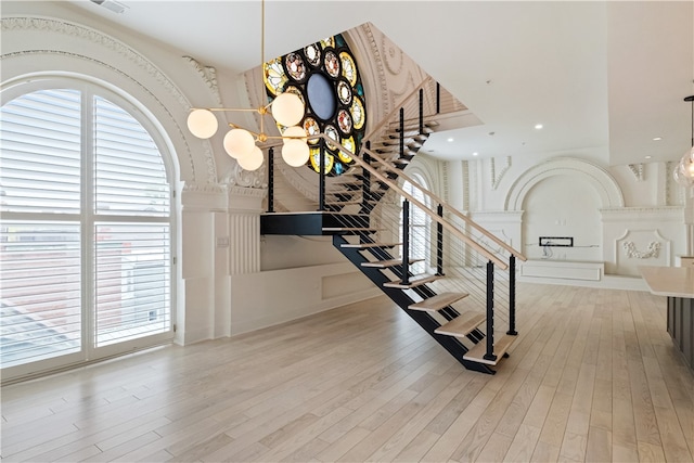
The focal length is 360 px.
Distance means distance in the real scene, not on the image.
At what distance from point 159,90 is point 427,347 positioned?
3.95 metres

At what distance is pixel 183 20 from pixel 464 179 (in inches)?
318

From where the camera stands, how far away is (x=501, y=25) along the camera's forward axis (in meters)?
3.38

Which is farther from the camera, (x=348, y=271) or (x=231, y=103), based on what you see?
(x=348, y=271)

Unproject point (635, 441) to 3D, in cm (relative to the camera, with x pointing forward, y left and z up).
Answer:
(217, -175, -127)

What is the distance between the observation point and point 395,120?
7.25 m

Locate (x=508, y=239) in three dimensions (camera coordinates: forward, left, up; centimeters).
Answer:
(930, -418, -20)

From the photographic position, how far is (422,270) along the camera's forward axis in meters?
9.23

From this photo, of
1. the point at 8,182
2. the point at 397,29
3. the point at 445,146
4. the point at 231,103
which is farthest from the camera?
the point at 445,146

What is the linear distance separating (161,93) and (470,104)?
164 inches

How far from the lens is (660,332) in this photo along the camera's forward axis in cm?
452

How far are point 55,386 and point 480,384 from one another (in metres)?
3.44

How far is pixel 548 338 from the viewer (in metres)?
4.23

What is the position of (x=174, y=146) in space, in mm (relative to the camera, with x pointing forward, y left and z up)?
(3854, 1862, 910)

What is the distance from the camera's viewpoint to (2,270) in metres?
2.78

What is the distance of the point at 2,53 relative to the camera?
2.75m

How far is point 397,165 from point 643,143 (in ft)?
12.8

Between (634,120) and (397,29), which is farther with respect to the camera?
(634,120)

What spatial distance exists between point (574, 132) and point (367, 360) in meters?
6.22

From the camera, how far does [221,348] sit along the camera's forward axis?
3822mm

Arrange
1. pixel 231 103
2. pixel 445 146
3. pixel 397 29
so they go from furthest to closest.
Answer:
1. pixel 445 146
2. pixel 231 103
3. pixel 397 29

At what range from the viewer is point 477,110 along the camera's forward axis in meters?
5.62

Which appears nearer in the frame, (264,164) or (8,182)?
(8,182)
